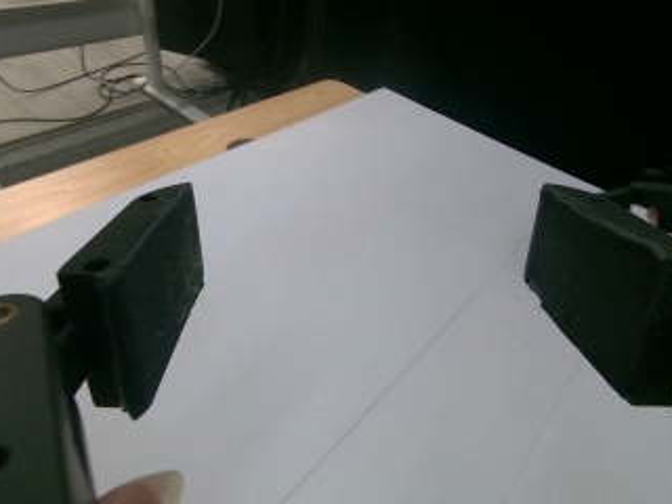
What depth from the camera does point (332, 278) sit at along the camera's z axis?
0.378 m

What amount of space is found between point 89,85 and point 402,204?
215.3cm

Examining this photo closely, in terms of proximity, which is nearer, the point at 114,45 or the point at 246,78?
the point at 246,78

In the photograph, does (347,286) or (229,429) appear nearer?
(229,429)

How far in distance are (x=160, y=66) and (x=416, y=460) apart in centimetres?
211.1

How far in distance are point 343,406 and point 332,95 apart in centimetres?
53.4

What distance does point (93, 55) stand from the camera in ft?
7.657

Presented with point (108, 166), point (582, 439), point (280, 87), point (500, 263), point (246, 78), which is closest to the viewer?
point (582, 439)

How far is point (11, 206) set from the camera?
1.404ft

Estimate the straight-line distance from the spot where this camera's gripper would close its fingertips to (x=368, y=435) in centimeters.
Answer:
21.1

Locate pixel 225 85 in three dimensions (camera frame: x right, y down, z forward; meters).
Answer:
(-0.548, -0.831, 2.260)

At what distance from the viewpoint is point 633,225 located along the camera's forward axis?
8.4cm

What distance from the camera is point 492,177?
537 millimetres

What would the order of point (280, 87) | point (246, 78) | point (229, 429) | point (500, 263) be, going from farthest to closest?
1. point (246, 78)
2. point (280, 87)
3. point (500, 263)
4. point (229, 429)

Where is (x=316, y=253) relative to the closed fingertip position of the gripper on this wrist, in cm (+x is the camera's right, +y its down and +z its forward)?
(-2.2, 0.5, 29.1)

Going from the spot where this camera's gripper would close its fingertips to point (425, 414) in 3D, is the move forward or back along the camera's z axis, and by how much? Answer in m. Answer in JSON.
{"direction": "forward", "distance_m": 0.190}

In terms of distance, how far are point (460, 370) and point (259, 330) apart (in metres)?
0.148

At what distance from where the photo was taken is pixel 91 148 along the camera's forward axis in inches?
67.64

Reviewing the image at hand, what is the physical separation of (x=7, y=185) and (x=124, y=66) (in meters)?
1.070

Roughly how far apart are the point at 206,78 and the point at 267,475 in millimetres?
2346

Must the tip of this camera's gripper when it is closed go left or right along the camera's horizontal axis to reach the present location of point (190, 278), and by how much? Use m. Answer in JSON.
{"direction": "left", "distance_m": 0.037}

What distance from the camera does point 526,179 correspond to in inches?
21.30

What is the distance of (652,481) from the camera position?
281 millimetres

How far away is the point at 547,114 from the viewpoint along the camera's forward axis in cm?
118.7

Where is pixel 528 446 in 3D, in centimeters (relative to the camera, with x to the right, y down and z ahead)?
(12.3, 12.4, 28.9)

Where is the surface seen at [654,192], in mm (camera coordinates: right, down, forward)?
(268, -50, 380)
